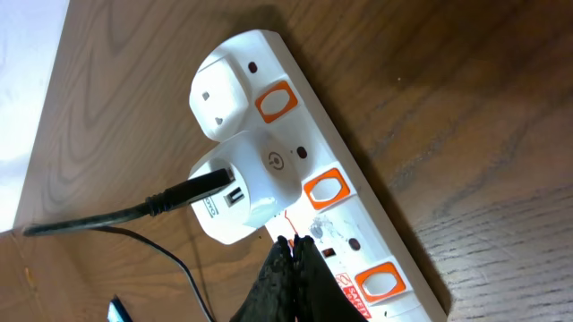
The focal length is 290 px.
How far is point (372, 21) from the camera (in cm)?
14.2
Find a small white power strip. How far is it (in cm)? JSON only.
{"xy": [253, 97], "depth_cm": 16.2}
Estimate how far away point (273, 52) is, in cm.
15.6
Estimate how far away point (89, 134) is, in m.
0.380
